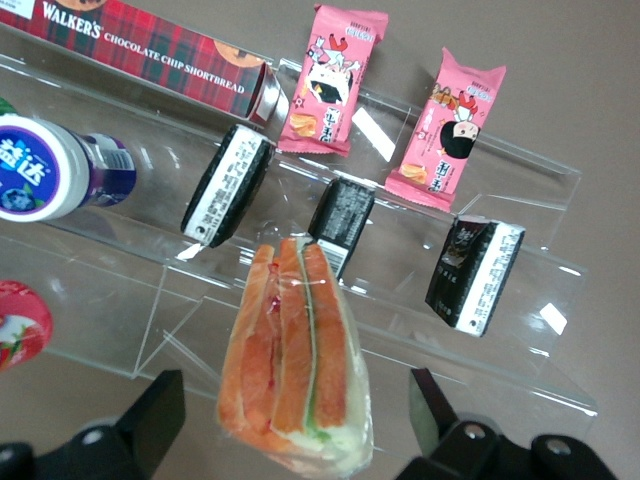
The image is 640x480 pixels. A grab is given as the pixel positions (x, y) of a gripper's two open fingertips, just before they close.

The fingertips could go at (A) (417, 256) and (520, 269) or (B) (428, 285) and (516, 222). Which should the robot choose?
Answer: A

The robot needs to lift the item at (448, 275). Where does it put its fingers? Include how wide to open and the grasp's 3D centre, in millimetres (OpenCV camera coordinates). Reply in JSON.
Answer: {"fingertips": [[447, 328], [493, 210]], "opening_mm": 89, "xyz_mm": [102, 21, 270]}

